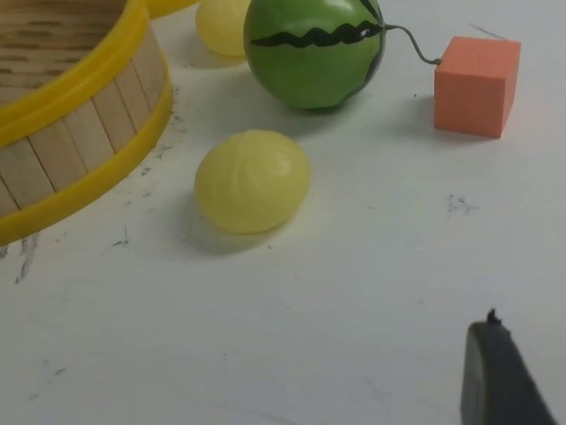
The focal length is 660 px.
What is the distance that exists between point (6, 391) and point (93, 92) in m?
0.14

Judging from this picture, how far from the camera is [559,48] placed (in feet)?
1.25

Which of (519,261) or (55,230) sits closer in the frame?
(519,261)

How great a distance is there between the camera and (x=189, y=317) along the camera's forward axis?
0.28 metres

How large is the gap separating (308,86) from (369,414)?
0.17 meters

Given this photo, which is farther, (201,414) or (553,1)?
(553,1)

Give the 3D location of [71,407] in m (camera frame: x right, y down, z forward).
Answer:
(-0.082, 0.076, 0.262)

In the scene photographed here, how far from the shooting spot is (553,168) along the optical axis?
1.026 feet

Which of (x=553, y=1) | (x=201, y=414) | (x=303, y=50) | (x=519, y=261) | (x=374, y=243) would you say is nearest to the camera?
(x=201, y=414)

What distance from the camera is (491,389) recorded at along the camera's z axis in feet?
0.30

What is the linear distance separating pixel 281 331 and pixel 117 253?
0.10 meters

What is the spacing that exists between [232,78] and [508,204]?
19.3cm

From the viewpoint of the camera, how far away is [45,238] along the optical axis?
13.23 inches

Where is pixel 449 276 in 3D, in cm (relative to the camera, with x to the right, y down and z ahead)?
(7.0, 2.7, 27.7)

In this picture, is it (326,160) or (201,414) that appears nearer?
(201,414)

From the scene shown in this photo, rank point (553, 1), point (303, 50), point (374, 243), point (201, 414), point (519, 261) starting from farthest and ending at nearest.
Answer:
point (553, 1)
point (303, 50)
point (374, 243)
point (519, 261)
point (201, 414)

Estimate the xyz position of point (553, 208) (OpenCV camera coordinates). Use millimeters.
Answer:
(120, -2, 294)

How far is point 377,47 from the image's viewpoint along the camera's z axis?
1.106ft

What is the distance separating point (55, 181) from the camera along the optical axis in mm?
333

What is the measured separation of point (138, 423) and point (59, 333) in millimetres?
63

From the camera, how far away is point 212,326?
27.9cm

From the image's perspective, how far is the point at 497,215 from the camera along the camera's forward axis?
29.7 cm

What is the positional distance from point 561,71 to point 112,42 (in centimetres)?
24.1
